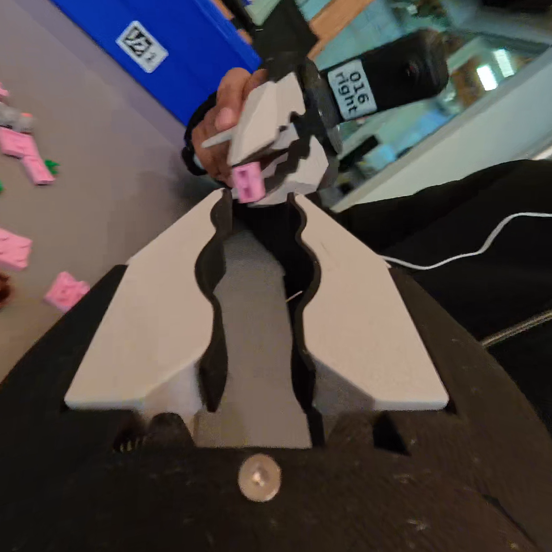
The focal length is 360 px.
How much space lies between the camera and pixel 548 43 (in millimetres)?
2642

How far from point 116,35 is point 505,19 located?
4.171 meters

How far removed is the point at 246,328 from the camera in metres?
0.272

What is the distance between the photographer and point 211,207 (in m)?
0.116

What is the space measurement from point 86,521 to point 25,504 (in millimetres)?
12

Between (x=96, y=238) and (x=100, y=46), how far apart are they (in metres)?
0.261

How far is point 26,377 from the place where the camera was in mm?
69

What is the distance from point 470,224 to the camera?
0.346 metres

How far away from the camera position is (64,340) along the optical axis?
2.97 inches

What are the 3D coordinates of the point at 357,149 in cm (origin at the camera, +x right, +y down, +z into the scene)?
(105.9, -167.9, 455.4)

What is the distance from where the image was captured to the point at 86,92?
0.874 ft

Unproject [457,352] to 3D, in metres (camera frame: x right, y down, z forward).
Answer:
(0.036, 0.015, 0.077)

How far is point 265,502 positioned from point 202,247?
64mm

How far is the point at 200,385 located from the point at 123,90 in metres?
0.346

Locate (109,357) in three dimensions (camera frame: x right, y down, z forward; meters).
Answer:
(-0.033, 0.015, 0.073)

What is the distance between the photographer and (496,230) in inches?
12.87

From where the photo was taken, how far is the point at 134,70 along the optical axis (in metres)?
0.349

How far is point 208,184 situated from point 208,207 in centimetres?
26.2
